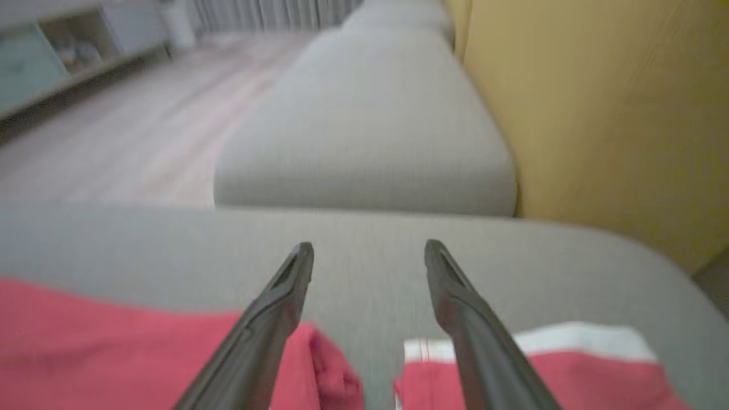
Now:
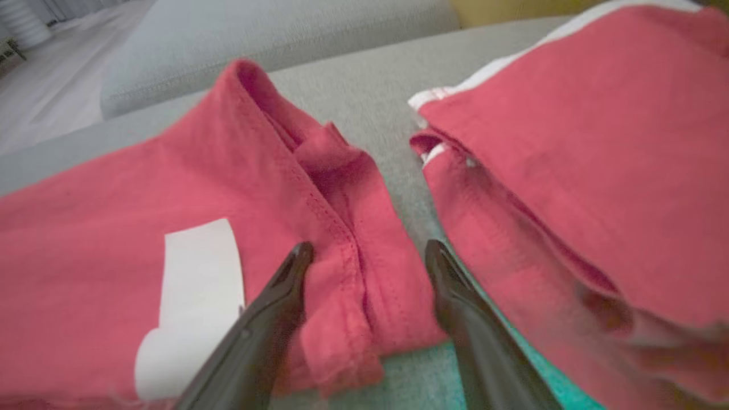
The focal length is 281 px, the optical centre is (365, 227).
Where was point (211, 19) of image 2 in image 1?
[316, 133]
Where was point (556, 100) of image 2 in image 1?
out of view
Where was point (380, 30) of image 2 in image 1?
[442, 182]
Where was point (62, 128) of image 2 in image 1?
[180, 132]
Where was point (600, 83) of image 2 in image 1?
out of view
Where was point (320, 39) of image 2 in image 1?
[391, 178]
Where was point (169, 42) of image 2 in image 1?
[279, 143]
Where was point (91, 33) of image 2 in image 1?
[228, 52]
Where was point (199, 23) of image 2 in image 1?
[305, 134]
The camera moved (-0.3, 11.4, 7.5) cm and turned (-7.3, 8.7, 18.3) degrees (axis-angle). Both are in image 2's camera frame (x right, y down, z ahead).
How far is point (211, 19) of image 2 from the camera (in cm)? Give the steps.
Match in image 1: (316, 133)
Lens distortion: too large to triangulate
Estimated depth ≈ 38.8 cm
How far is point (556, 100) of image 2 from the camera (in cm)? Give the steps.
Match in image 1: out of view, so can't triangulate
Estimated depth ≈ 9.8 cm
